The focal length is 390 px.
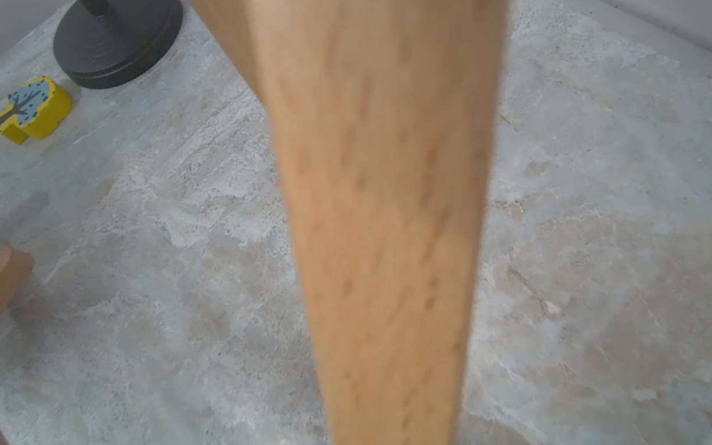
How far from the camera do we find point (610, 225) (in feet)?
0.686

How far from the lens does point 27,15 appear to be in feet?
1.647

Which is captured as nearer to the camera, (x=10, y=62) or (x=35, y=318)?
(x=35, y=318)

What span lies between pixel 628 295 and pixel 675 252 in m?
0.035

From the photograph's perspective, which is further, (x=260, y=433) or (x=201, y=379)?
(x=201, y=379)

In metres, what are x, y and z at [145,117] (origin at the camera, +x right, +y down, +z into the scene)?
(-0.172, -0.080, 0.352)

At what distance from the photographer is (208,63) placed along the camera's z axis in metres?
0.359

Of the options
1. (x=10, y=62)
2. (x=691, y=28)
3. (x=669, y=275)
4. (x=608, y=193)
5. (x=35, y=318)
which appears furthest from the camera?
(x=10, y=62)

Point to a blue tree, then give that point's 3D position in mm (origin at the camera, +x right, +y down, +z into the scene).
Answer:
(33,111), at (-269, -86, 368)

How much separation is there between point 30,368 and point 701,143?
1.456ft

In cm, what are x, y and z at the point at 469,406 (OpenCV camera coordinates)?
(5.9, 8.9, 19.4)

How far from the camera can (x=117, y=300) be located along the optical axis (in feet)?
0.934

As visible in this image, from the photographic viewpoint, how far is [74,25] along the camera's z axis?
0.398 metres

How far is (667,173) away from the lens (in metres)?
0.211

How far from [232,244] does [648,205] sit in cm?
25.9

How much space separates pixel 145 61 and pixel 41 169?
0.389ft

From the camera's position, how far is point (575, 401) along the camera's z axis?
18.1 cm

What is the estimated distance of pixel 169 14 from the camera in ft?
1.255
